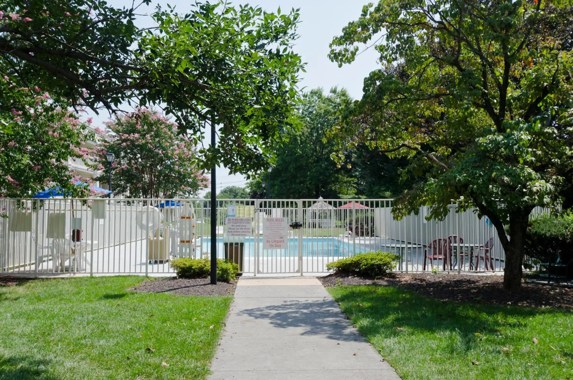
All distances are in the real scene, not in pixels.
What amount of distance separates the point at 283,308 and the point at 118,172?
27.2 meters

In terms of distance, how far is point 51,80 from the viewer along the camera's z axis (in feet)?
20.1

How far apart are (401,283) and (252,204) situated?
4974mm

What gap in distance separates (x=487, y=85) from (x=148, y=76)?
325 inches

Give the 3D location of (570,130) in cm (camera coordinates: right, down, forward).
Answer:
(583, -122, 1004)

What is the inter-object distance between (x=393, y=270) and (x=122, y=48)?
10880 mm

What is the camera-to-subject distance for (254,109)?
587 cm

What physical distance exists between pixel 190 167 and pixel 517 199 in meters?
30.3

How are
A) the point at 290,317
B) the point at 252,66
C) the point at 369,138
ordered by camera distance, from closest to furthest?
the point at 252,66 → the point at 290,317 → the point at 369,138

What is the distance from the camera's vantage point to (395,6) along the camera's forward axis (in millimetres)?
11062

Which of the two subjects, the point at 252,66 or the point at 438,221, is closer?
the point at 252,66

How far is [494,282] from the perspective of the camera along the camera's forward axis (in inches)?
462

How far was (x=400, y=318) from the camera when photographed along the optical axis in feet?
26.9

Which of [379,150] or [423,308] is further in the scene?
[379,150]

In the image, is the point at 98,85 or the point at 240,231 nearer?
the point at 98,85

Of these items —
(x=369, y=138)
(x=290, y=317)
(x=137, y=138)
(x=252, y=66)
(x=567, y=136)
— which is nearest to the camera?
(x=252, y=66)

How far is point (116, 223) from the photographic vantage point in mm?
24672

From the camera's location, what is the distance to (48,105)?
43.8 feet

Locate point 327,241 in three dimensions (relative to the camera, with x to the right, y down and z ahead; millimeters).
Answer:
(1224, 1541, 14766)

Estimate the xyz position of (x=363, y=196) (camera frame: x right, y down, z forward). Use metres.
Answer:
(6.68, 0.57, 42.34)

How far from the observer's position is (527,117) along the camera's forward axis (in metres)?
10.7

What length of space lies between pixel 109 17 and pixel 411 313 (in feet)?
22.0

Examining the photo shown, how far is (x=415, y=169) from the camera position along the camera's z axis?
10.8m
